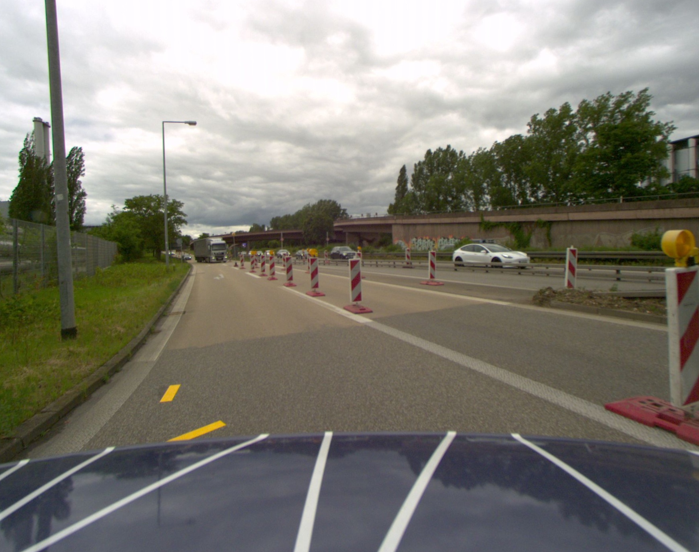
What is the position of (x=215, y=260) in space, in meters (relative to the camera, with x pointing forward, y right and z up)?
(53.54, -20.34, 2.39)

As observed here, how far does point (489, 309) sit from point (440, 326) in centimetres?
251

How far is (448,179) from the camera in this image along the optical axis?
6858 centimetres

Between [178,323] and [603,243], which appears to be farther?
[603,243]

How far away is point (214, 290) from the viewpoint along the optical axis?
16.1m

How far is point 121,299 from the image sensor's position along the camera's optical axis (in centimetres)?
1253

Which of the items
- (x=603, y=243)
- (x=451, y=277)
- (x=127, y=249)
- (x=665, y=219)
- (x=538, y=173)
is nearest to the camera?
(x=451, y=277)

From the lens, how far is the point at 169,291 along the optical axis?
46.4ft

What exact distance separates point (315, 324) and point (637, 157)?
133ft

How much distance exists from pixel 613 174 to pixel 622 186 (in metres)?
9.66

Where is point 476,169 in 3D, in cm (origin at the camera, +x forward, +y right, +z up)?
(6438, 2215, 1894)

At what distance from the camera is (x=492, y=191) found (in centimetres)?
5548

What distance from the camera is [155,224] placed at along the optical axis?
51632mm

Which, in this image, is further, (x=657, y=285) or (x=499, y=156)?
(x=499, y=156)

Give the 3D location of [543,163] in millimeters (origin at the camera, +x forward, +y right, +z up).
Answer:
(51800, 27165, 15907)

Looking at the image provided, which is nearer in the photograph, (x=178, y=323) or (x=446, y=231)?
(x=178, y=323)

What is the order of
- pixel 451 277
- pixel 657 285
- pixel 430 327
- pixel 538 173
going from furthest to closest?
1. pixel 538 173
2. pixel 451 277
3. pixel 657 285
4. pixel 430 327

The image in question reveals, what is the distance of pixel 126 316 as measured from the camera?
341 inches

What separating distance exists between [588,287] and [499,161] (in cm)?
5628

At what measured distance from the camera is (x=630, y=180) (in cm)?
3625

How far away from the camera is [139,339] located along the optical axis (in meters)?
6.86

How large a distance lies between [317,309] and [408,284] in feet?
27.1

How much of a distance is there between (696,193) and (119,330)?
5008 centimetres
